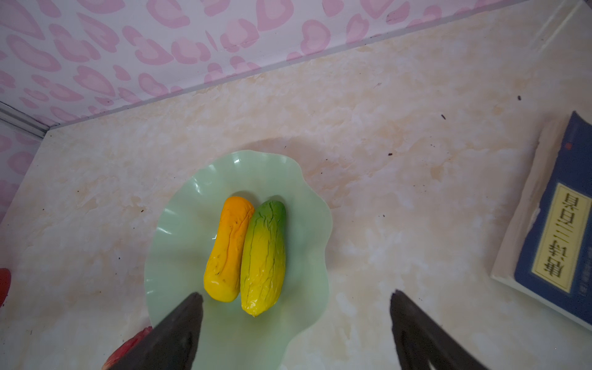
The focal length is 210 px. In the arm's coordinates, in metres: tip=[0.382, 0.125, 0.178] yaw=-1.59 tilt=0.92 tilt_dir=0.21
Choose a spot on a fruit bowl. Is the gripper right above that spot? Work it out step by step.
Fruit bowl: pixel (243, 342)
Where the gripper would land: (325, 293)
Gap right in the picture ~ -0.087 m
Gap up in the picture ~ -0.043 m
Picture right, in the arm's axes = (cos(yaw), sin(yaw)) = (cos(-1.59), sin(-1.59)) = (-0.019, -1.000)
Picture up, in the arm's axes = (-sin(yaw), cos(yaw)) = (1.000, -0.019)
Move = gap right * picture right + gap up * picture up = -0.087 * (-0.019, -1.000) + (-0.043) * (1.000, -0.019) = (-0.041, 0.088) m
Goal = tip + move = (0.382, 0.125) + (-0.041, 0.088) = (0.341, 0.213) m
Distance to move = sqrt((-0.041)**2 + 0.088**2) = 0.097 m
Lined up (within 0.02 m)? 0.097 >= 0.02, so no
